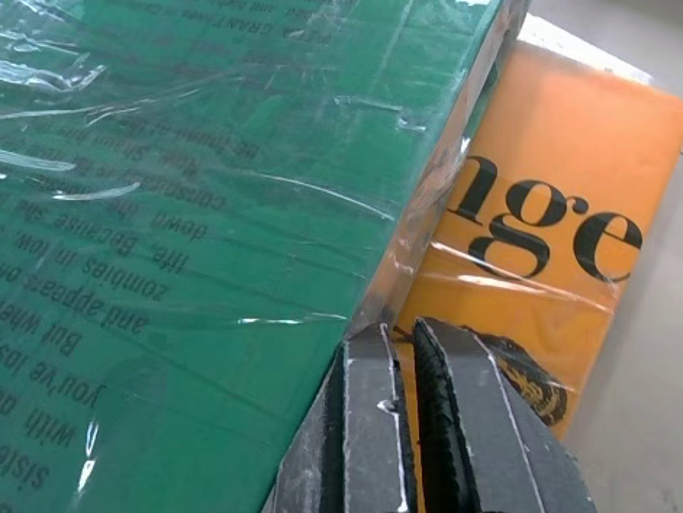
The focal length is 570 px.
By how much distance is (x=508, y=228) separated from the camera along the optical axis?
132 millimetres

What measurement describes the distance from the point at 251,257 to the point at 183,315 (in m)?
0.016

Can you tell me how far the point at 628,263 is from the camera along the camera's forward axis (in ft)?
0.412

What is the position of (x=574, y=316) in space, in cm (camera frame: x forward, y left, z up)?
(12.1, -5.0, -1.3)

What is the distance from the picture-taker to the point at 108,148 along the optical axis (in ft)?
0.397

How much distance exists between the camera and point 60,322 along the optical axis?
0.102m

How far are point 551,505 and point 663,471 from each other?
0.254 ft

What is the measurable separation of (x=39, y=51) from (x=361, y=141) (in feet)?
0.285

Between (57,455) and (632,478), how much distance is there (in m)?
0.112

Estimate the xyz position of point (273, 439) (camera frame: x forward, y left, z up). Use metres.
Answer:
(0.085, 0.010, -0.028)

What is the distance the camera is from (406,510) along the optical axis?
5.9 centimetres

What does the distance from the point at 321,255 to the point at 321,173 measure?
0.018 m

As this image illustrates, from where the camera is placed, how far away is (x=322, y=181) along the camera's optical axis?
0.108m

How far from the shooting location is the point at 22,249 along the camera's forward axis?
0.368ft

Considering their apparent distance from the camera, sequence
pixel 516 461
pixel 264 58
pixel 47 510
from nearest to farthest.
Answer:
pixel 516 461, pixel 47 510, pixel 264 58

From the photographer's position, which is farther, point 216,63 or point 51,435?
point 216,63

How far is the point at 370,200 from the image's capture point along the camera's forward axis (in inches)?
4.09

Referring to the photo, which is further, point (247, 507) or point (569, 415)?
point (569, 415)

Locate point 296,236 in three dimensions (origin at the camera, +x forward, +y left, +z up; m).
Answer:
(0.103, 0.008, 0.003)

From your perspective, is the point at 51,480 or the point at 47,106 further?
the point at 47,106

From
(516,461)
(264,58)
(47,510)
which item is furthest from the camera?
(264,58)

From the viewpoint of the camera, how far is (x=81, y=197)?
116mm

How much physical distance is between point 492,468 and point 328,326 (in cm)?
3.8
